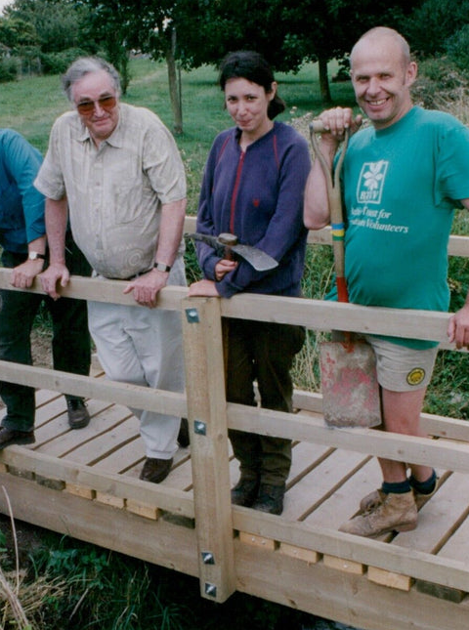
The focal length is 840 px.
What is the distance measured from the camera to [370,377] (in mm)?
2978

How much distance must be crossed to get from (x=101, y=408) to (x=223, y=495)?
1.63 metres

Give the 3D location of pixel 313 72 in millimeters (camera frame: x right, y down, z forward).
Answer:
(2974, -9218, 32793)

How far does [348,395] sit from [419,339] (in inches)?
14.8

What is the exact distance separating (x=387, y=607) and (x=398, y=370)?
0.96 meters

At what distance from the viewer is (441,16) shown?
66.7 ft

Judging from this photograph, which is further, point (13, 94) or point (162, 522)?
point (13, 94)

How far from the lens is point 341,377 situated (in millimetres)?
2986

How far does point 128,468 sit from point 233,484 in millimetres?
559

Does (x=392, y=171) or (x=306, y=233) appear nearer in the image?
(x=392, y=171)

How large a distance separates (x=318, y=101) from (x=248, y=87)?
70.9 feet

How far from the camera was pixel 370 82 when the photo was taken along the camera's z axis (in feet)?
8.49

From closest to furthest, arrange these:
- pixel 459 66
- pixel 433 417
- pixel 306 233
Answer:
pixel 306 233 → pixel 433 417 → pixel 459 66

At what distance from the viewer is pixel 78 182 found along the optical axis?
3.55 metres

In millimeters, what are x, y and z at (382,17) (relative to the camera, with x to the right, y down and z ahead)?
(3931, -7939, 23141)

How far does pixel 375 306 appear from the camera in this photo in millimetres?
2835

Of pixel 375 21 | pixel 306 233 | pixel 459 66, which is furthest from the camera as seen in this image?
pixel 375 21

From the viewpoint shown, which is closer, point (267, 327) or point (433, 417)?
point (267, 327)

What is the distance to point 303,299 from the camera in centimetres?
290

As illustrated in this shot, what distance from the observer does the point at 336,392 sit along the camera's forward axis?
300 cm

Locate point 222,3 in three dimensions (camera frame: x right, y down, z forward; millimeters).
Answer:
(-290, -6986, 19276)

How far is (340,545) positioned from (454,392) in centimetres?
229

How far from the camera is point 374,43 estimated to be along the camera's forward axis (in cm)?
258
